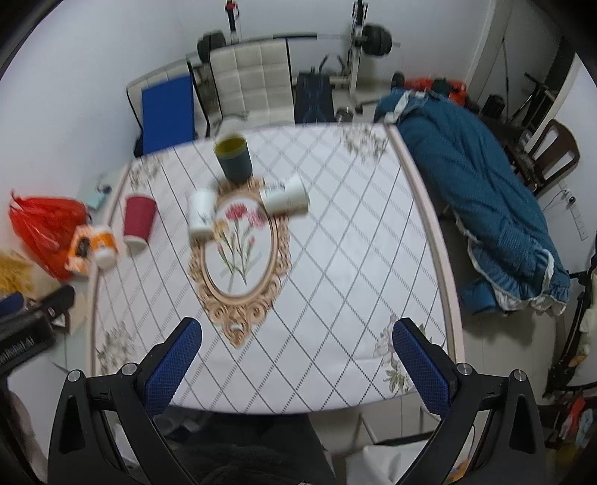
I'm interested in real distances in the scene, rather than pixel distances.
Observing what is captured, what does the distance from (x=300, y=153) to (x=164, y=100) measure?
921mm

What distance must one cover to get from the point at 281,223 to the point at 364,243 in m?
0.183

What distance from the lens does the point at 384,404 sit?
3.109 ft

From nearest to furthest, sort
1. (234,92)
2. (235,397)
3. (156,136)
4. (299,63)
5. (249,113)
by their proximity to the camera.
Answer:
(235,397), (156,136), (234,92), (249,113), (299,63)

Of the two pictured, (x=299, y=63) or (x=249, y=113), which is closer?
(x=249, y=113)

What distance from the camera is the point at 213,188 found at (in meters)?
0.542

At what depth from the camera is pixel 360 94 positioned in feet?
6.178

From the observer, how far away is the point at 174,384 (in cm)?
7.8

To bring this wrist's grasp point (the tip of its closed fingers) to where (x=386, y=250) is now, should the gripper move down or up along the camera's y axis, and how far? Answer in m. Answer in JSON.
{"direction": "up", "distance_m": 0.043}

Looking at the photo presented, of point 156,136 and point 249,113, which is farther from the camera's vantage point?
point 249,113

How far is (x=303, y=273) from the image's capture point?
1.489 ft

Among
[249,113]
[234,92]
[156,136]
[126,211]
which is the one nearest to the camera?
[126,211]

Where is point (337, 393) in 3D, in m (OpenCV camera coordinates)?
(0.075, 0.255, 0.363)

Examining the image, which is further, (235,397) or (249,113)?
(249,113)

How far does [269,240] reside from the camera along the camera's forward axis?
0.482 m

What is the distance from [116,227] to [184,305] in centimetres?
35.4

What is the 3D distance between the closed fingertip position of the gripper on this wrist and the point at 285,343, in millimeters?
305

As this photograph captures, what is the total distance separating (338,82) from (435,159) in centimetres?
140.8

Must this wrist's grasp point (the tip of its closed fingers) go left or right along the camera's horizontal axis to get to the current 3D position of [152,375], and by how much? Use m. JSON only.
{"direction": "left", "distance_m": 0.054}

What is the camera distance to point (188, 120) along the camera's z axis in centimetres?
92.8

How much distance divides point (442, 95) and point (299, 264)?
2.280 m

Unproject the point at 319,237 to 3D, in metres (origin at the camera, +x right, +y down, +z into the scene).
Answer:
(0.049, -0.033, 0.480)

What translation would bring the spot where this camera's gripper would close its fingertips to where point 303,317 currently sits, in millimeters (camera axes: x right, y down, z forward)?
(12, 83, 292)

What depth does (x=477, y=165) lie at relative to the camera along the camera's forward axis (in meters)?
1.023

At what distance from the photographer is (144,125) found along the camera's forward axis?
0.892 m

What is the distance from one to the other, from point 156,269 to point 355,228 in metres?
0.464

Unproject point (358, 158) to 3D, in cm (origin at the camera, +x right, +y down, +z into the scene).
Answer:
(16.4, -25.4, 56.2)
